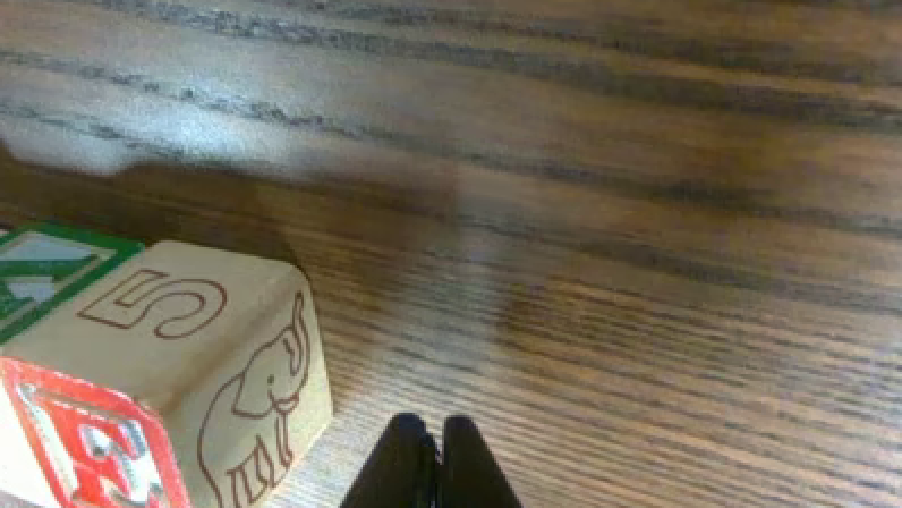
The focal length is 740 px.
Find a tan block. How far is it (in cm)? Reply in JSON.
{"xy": [166, 377], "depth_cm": 8.7}
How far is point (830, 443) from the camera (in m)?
0.081
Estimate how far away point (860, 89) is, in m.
0.065
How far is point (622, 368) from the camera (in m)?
0.089
